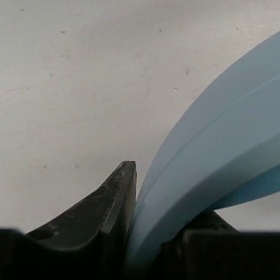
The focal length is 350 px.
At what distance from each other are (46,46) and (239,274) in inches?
13.66

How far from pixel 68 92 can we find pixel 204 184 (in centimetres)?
29.8

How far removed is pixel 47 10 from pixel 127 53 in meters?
0.090

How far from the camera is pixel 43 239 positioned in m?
0.074

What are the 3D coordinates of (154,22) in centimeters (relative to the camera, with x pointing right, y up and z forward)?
(1.3, 10.7, 31.9)

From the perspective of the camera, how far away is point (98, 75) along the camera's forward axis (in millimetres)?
339

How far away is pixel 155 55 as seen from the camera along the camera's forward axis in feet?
1.061

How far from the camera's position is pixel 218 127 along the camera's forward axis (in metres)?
0.069

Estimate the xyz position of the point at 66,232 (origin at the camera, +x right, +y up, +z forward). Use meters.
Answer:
(-0.016, -0.020, 0.078)

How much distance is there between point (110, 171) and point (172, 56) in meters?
0.126

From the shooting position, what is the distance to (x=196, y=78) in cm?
31.8

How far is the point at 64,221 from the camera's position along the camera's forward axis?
0.285 feet

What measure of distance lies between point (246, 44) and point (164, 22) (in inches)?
2.99

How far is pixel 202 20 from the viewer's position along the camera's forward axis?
309 millimetres

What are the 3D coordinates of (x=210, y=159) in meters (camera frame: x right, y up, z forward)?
(0.014, -0.004, 0.067)

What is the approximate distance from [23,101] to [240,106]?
0.325m

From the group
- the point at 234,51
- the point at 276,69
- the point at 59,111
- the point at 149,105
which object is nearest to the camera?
the point at 276,69

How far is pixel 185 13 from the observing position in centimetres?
31.1

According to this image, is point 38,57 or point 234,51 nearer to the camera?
point 234,51

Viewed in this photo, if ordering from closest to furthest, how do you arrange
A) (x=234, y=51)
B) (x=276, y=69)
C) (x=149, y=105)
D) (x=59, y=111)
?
1. (x=276, y=69)
2. (x=234, y=51)
3. (x=149, y=105)
4. (x=59, y=111)

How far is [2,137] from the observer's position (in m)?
0.372

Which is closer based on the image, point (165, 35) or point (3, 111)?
point (165, 35)

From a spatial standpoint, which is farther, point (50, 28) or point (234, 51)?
point (50, 28)
